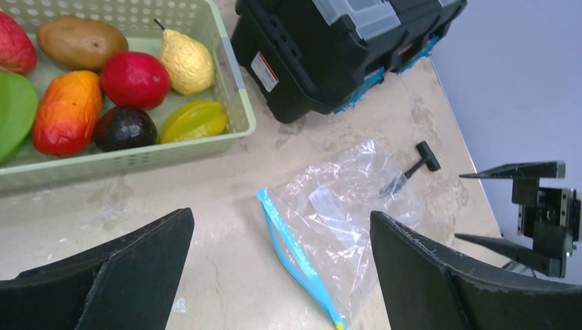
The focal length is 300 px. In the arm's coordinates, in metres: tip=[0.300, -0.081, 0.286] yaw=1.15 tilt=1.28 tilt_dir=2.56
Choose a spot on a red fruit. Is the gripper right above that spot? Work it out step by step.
Red fruit: at (134, 73)
Where the gripper would land: (185, 260)
Gap right in the image ~ -0.098 m
Gap up in the image ~ 0.194 m
Image right, in the arm's axes = (cos(yaw), sin(yaw)) = (cos(1.15), sin(1.15)) = (0.408, 0.913)
Image up, in the arm's axes = (-sin(yaw), cos(yaw)) = (-0.913, 0.408)
Move = gap right * image right + gap up * image up = -0.098 * (0.408, 0.913) + 0.194 * (-0.913, 0.408) = (-0.217, -0.010) m
Target = tip + move = (0.300, -0.081) + (-0.217, -0.010) = (0.083, -0.091) m
Length of the move = sqrt((-0.217)**2 + (-0.010)**2) = 0.217 m
Lined up (within 0.02 m)? 0.217 >= 0.02, so no
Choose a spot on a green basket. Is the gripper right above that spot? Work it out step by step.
Green basket: at (191, 16)
Where the gripper would land: (185, 260)
Gap right in the image ~ -0.049 m, ignoring height (the point only appears right of the landing spot because of the viewpoint)
Gap up in the image ~ 0.330 m
Image right, in the arm's axes = (cos(yaw), sin(yaw)) = (cos(1.15), sin(1.15)) = (0.408, 0.913)
Image up, in the arm's axes = (-sin(yaw), cos(yaw)) = (-0.913, 0.408)
Move = gap right * image right + gap up * image up = -0.049 * (0.408, 0.913) + 0.330 * (-0.913, 0.408) = (-0.321, 0.090) m
Target = tip + move = (0.300, -0.081) + (-0.321, 0.090) = (-0.021, 0.009) m
Length of the move = sqrt((-0.321)**2 + 0.090**2) = 0.333 m
Lined up (within 0.02 m)? 0.333 >= 0.02, so no
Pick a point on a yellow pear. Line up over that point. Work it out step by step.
Yellow pear: at (187, 61)
Where the gripper would land: (185, 260)
Gap right in the image ~ -0.044 m
Gap up in the image ~ 0.239 m
Image right, in the arm's axes = (cos(yaw), sin(yaw)) = (cos(1.15), sin(1.15)) = (0.408, 0.913)
Image up, in the arm's axes = (-sin(yaw), cos(yaw)) = (-0.913, 0.408)
Move = gap right * image right + gap up * image up = -0.044 * (0.408, 0.913) + 0.239 * (-0.913, 0.408) = (-0.236, 0.057) m
Target = tip + move = (0.300, -0.081) + (-0.236, 0.057) = (0.064, -0.024) m
Length of the move = sqrt((-0.236)**2 + 0.057**2) = 0.243 m
Lined up to begin with (within 0.02 m)? 0.243 >= 0.02, so no
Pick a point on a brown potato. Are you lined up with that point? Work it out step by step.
Brown potato: at (79, 41)
Where the gripper would land: (185, 260)
Gap right in the image ~ -0.161 m
Gap up in the image ~ 0.229 m
Image right, in the arm's axes = (cos(yaw), sin(yaw)) = (cos(1.15), sin(1.15)) = (0.408, 0.913)
Image up, in the arm's axes = (-sin(yaw), cos(yaw)) = (-0.913, 0.408)
Move = gap right * image right + gap up * image up = -0.161 * (0.408, 0.913) + 0.229 * (-0.913, 0.408) = (-0.275, -0.054) m
Target = tip + move = (0.300, -0.081) + (-0.275, -0.054) = (0.025, -0.135) m
Length of the move = sqrt((-0.275)**2 + (-0.054)**2) = 0.280 m
Lined up (within 0.02 m)? 0.280 >= 0.02, so no
